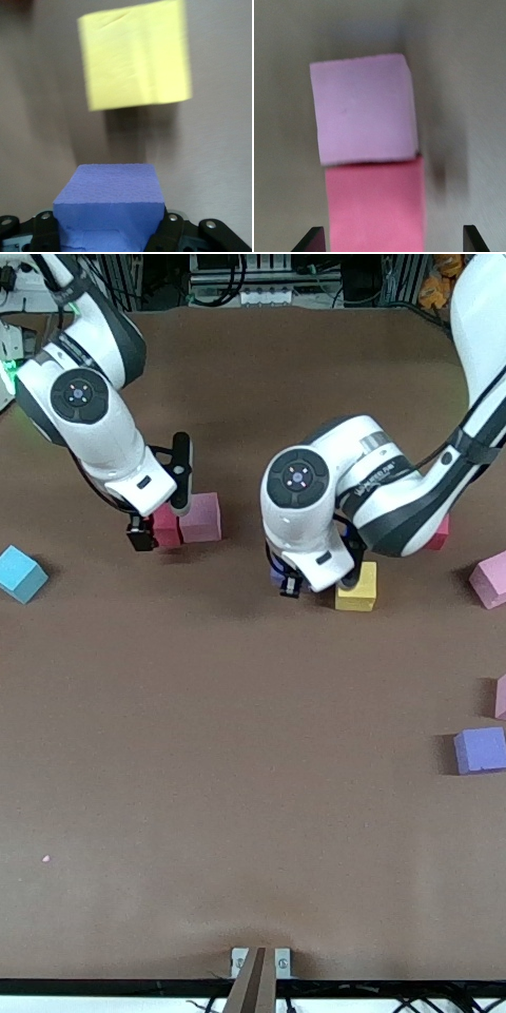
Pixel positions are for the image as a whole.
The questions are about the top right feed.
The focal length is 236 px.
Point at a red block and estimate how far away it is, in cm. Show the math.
Location: (377, 209)
Edges: (329, 212), (424, 209)
Size in the image = √((424 - 329)² + (212 - 209)²) = 95 px
Actual size ≈ 5.9 cm
Depth = focal length × actual size / size in the image = 236 × 5.9 / 95 = 14.7 cm
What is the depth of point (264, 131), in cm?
21.0
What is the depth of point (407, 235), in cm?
14.4
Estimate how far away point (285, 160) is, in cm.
21.0
